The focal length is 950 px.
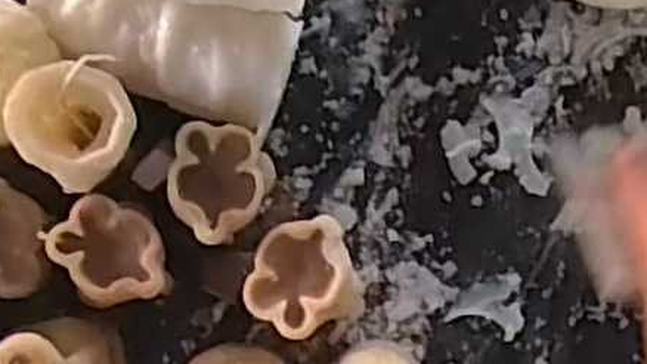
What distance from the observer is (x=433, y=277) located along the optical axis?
0.47 metres

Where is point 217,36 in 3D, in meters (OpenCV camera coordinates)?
(-0.047, -0.065, 0.421)

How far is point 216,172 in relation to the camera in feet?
1.37

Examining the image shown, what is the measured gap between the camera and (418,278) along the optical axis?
0.47m

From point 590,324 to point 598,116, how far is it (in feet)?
0.34

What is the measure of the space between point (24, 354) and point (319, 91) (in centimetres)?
19.0

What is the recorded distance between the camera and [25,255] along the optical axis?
0.42 metres

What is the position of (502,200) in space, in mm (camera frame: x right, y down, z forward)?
(89, 9, 471)

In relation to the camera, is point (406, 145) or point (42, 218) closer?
point (42, 218)

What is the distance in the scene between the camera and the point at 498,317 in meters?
0.47

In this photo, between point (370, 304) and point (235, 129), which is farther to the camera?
point (370, 304)

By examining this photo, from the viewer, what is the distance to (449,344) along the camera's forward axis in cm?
47.1

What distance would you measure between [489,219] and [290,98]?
11.7cm

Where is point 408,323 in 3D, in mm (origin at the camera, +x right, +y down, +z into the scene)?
(42, 69, 472)

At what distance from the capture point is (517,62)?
48.1 centimetres

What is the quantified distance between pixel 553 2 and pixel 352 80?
11.0 centimetres

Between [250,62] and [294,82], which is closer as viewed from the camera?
[250,62]

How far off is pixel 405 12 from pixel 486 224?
0.376ft

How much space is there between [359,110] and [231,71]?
85 millimetres

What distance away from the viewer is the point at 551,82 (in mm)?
478

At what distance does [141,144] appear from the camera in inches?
17.96
